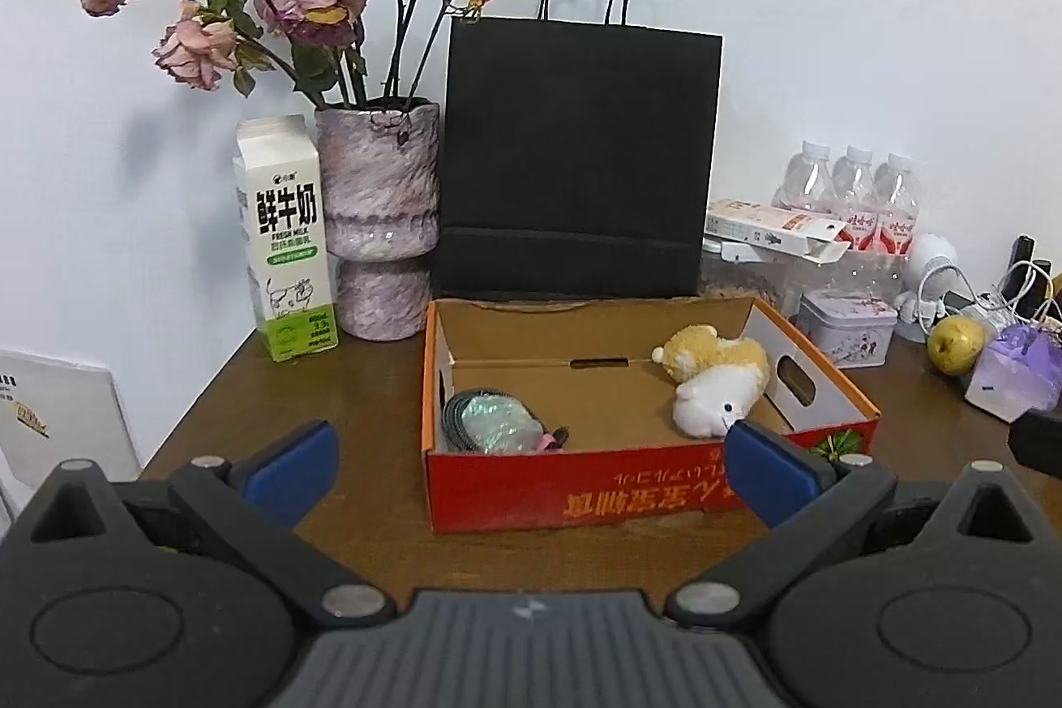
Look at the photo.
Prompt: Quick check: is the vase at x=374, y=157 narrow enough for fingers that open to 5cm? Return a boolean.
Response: False

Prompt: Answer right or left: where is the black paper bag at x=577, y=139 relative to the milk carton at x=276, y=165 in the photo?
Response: Right.

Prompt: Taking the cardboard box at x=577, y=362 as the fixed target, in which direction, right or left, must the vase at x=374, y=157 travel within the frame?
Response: Right.

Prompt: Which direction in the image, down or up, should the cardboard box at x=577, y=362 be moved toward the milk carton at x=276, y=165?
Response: Up.

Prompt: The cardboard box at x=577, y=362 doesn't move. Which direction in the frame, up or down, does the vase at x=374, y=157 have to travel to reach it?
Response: Down.

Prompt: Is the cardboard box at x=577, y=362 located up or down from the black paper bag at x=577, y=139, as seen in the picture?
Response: Down.

